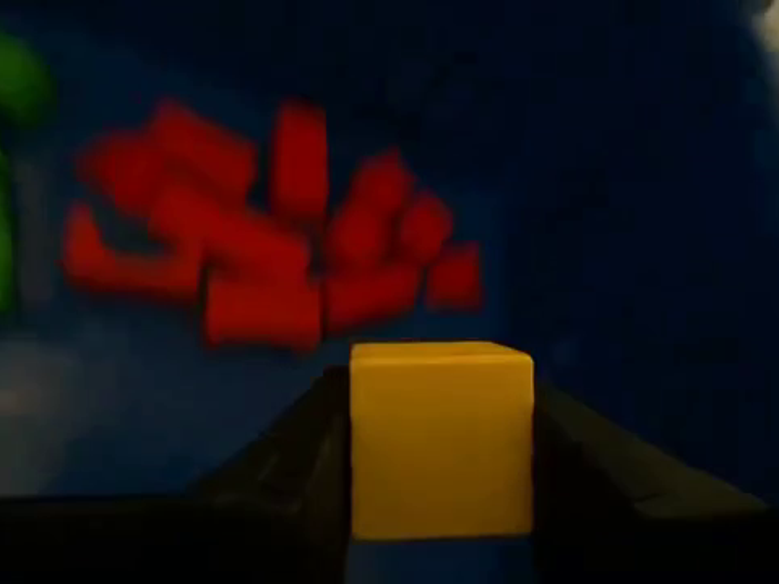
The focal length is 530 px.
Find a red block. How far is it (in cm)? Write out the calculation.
Position in the image: (301, 137)
Edges: (271, 162), (326, 164)
Apparent size = √((326 - 271)² + (164 - 162)²) = 55 px
Actual size ≈ 3.3 cm
Depth = focal length × actual size / apparent size = 530 × 3.3 / 55 = 31.8 cm
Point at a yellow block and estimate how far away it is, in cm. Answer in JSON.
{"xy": [442, 395], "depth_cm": 9.0}
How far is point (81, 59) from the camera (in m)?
0.305
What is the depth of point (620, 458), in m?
0.065
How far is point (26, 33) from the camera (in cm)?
29.6
